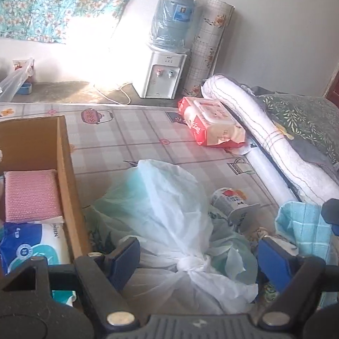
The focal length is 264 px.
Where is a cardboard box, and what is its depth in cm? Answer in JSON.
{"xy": [66, 165], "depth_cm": 27.0}
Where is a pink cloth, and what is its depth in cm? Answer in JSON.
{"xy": [31, 194], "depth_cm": 31.6}
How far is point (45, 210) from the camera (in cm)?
31.4
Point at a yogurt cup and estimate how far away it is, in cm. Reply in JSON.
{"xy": [227, 201], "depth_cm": 41.6}
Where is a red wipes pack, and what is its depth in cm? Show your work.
Position in the image: (214, 119)
Endpoints: (183, 120), (242, 126)
Size in the image = √((242 - 183)² + (126 - 120)²) = 59 px
True size ≈ 14.4 cm
Depth = focal length × true size / size in the image = 264 × 14.4 / 59 = 64.4 cm
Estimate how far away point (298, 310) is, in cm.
6.3
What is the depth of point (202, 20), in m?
1.662
